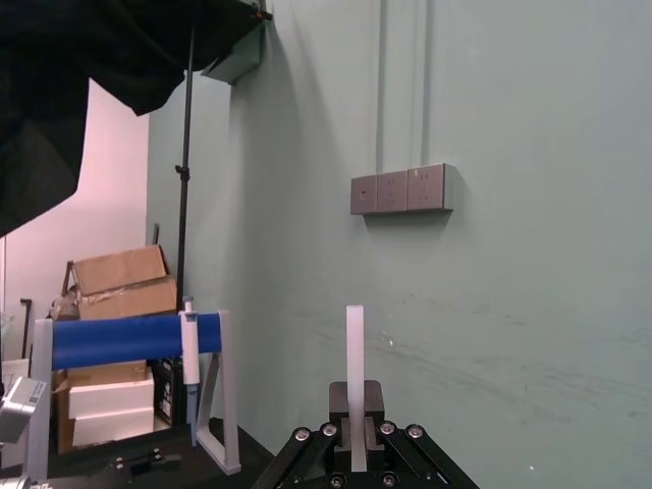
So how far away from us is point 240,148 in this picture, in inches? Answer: 58.4
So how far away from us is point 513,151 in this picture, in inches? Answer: 26.8
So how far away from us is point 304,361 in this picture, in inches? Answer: 45.2
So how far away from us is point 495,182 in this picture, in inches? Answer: 27.8
